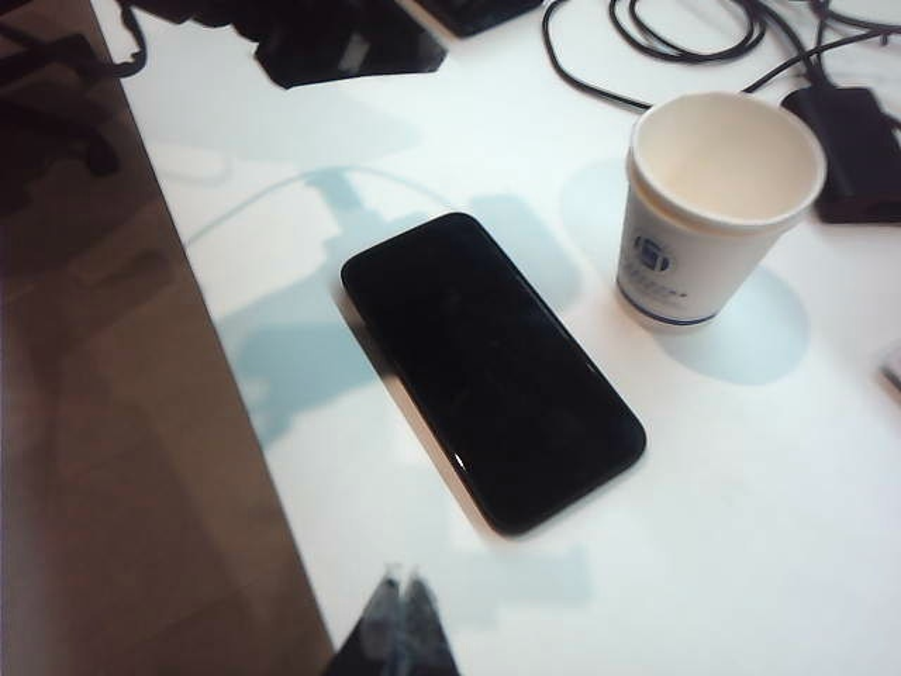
the phone located at 490,366 real width - 3.5in
